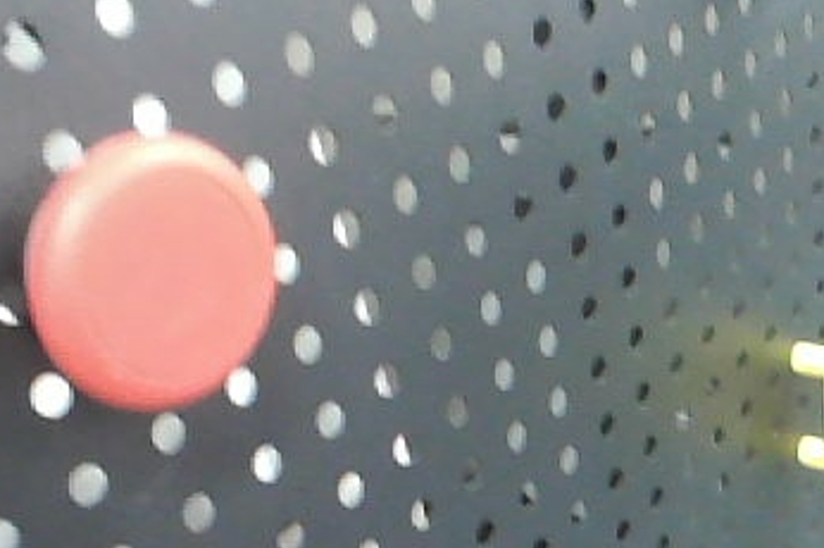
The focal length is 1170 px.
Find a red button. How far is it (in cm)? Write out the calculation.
Position in the image: (151, 272)
Endpoints: (55, 365), (246, 175)
Apparent size = √((246 − 55)² + (365 − 175)²) = 269 px
Actual size ≈ 4.0 cm
Distance from the camera = focal length × actual size ÷ apparent size = 1170 × 4.0 ÷ 269 = 17.4 cm
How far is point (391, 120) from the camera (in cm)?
22.3
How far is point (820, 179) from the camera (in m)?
0.351
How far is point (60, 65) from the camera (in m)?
0.176
